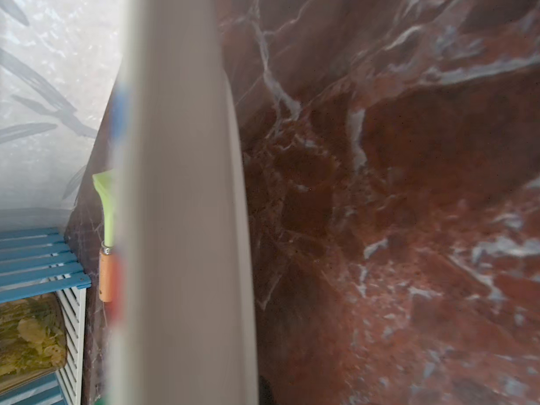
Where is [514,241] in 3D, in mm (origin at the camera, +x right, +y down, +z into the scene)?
(96, 15, 129)

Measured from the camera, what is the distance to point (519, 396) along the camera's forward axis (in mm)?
129

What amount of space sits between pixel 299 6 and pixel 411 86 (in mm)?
85

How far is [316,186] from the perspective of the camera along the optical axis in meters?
0.182

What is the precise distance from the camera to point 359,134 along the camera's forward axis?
16.6cm

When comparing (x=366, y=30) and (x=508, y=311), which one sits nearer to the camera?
(x=508, y=311)

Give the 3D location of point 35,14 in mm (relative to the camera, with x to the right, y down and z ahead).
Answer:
(-247, -183, 292)

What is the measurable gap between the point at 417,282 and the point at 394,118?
76 mm

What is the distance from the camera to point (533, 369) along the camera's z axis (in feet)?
0.415

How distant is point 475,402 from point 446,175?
9.4 cm

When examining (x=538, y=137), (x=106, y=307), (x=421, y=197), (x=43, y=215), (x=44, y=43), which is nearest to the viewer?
(x=538, y=137)

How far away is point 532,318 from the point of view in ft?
0.414

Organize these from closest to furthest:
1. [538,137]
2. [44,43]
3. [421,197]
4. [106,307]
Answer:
[538,137] < [421,197] < [44,43] < [106,307]

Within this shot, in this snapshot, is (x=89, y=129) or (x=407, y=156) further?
(x=89, y=129)

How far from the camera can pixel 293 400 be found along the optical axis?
0.651ft

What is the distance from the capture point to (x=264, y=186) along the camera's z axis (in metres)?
0.208

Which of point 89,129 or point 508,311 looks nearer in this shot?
point 508,311

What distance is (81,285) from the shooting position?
0.434 meters

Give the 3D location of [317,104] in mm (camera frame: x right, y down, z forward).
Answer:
(27, -53, 180)

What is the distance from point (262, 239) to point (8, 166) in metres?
0.440

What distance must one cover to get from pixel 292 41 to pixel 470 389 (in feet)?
0.635

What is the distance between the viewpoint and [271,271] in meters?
0.206

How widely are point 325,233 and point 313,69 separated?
0.091m
